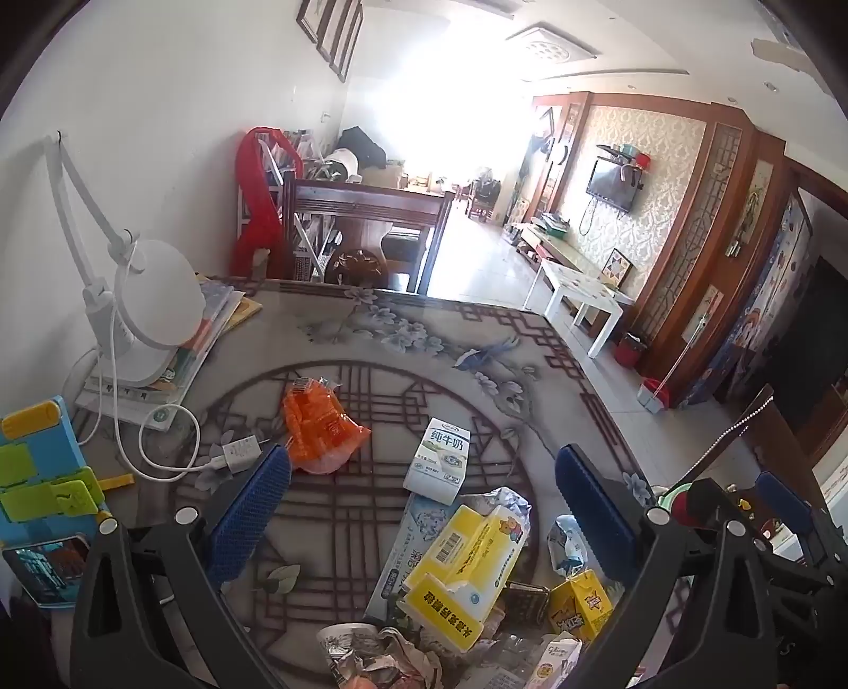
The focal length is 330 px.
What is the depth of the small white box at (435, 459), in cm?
31.8
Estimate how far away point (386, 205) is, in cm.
71.8
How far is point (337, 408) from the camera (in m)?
0.362
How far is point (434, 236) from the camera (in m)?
0.775
